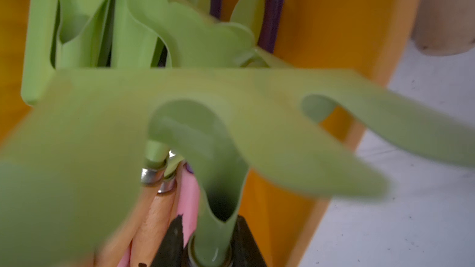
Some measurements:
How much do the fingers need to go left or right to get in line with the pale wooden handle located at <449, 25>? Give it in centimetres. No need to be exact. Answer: right: 11 cm
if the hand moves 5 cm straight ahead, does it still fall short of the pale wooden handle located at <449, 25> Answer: no
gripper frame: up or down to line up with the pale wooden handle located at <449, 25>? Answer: up
